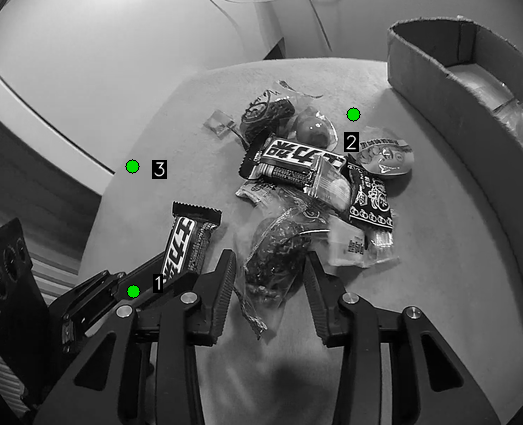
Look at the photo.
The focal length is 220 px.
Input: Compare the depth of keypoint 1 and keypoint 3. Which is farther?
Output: keypoint 3
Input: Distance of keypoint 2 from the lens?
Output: around 158 mm
